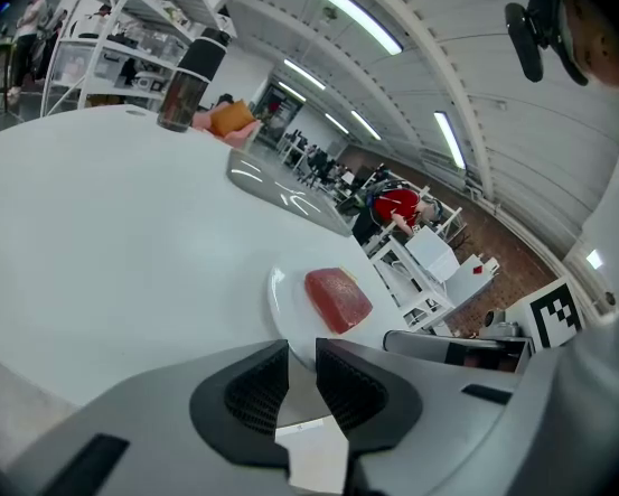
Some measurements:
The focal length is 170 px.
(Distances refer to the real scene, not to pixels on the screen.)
Point (275,138) and point (386,312) sit about 661.9 centimeters from each other.
Measured from the camera, point (184,349) is 7.8 centimeters away.
Point (275,138) has a depth from the camera of 538.3 centimeters.
The camera sees point (207,314) at a depth of 10.4 centimeters.
The z-distance from the camera to point (205,251) is 14.2 centimeters.
The distance between the camera and point (386,312) comes out to 28.6 centimeters.
In this image, the depth of point (380,240) is roughly 372.7 centimeters.
Point (401,321) sits 30.1 centimeters from the camera.
